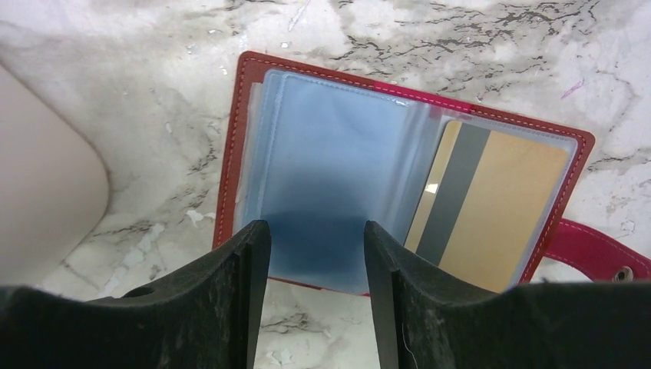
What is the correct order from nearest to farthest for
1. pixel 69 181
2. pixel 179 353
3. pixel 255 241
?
1. pixel 179 353
2. pixel 255 241
3. pixel 69 181

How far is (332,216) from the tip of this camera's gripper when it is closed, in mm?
11

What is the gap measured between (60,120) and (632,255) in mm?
275

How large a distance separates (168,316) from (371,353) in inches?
6.19

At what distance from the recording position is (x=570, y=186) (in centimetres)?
15.3

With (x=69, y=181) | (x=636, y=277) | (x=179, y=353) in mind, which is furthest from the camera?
(x=636, y=277)

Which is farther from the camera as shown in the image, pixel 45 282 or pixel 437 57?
pixel 45 282

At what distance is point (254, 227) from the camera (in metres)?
0.132

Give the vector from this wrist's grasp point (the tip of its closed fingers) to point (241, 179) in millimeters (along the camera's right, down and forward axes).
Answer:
(-34, -22, 3)

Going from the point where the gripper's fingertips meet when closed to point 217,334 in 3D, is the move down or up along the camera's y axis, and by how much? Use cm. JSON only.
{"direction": "down", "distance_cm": 1.7}

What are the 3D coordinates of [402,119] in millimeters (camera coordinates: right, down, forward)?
(32, -28, 142)

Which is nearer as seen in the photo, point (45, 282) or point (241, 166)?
point (241, 166)

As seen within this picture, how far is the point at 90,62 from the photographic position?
14.3 cm

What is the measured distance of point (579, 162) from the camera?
0.150 metres

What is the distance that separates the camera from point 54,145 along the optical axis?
137 millimetres

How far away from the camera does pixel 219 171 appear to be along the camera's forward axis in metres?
0.157

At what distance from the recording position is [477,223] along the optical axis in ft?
0.500

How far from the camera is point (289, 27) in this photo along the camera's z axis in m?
0.138

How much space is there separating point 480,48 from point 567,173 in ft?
0.226

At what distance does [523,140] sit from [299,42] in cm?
10.4

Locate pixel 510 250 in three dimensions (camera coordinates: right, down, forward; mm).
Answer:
(87, 31, 157)

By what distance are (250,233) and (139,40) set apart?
0.096 meters

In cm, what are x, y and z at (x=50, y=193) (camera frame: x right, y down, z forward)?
(-10.6, 0.3, 12.5)

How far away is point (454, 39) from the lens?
0.139 metres

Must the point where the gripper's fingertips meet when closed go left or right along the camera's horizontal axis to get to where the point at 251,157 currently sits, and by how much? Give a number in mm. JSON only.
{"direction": "left", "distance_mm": 29}

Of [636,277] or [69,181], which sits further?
[636,277]

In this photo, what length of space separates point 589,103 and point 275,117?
138mm
